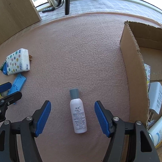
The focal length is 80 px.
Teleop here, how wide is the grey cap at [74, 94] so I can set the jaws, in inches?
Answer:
Looks like 0.5 in.
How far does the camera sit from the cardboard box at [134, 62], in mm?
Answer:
90 mm.
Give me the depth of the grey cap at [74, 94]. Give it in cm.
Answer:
Around 12.8 cm.
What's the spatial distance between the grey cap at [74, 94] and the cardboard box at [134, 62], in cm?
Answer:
Roughly 10.1 cm.
